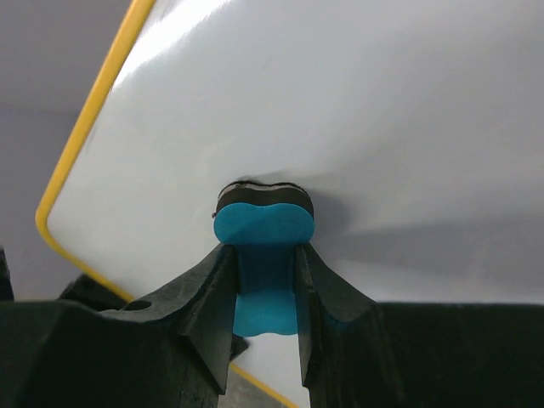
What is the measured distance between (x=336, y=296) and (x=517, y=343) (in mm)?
52

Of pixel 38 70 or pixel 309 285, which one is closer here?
pixel 309 285

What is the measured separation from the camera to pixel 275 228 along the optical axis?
0.12 meters

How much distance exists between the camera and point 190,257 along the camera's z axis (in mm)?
177

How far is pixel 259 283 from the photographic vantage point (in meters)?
0.14

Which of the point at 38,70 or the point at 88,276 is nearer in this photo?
the point at 88,276

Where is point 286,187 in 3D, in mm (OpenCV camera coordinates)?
(3, -5, 122)

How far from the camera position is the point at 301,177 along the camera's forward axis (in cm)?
11.9

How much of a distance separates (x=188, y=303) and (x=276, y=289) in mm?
64

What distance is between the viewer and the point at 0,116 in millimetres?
477

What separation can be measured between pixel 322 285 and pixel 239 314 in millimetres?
65

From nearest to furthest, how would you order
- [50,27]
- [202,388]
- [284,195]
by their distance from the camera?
[202,388] → [284,195] → [50,27]

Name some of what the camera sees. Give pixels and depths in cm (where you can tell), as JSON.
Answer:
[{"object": "whiteboard", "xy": [357, 102]}, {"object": "blue eraser", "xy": [263, 225], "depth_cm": 12.3}]

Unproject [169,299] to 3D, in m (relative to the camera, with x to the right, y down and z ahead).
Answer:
(-0.026, 0.023, 0.079)

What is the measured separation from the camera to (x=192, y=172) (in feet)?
0.45

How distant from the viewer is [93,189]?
0.529ft

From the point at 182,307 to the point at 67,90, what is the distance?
0.52 metres

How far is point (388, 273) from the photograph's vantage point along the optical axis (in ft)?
0.46
